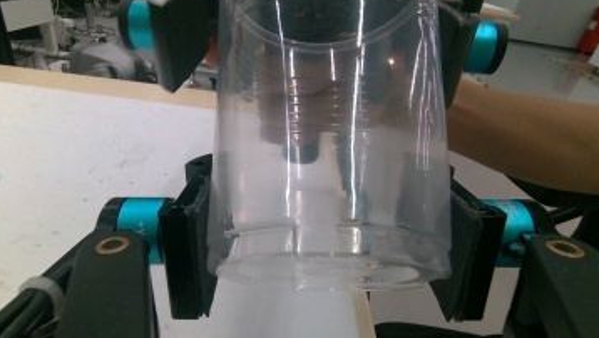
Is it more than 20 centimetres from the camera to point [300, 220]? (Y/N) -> N
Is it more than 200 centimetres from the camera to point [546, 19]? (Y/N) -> Y
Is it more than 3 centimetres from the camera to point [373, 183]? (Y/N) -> Y
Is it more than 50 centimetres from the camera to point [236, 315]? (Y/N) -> N
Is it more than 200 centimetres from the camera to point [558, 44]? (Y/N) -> Y
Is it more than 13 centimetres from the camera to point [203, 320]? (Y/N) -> Y
